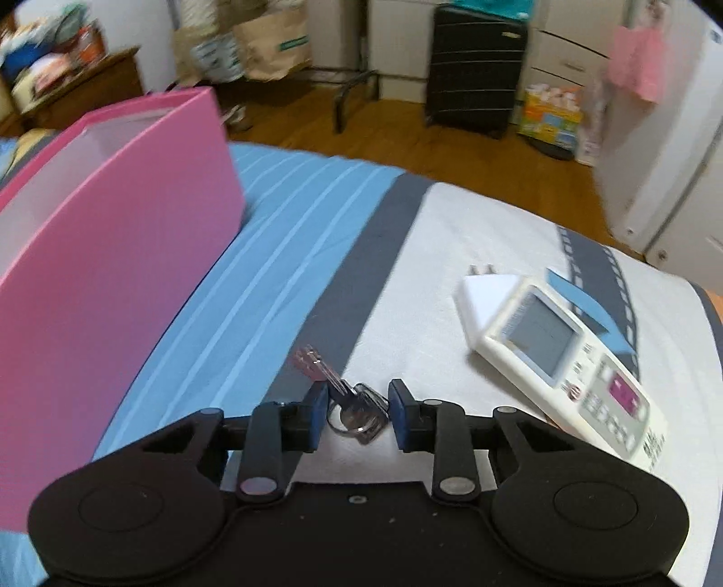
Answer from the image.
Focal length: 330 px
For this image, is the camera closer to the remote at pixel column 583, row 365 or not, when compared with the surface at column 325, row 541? No
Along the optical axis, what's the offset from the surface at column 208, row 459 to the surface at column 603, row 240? 80.7 cm
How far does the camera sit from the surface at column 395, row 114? 123.6 cm
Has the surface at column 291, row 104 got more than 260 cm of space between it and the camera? No
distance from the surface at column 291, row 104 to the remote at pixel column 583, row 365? 158.6 cm
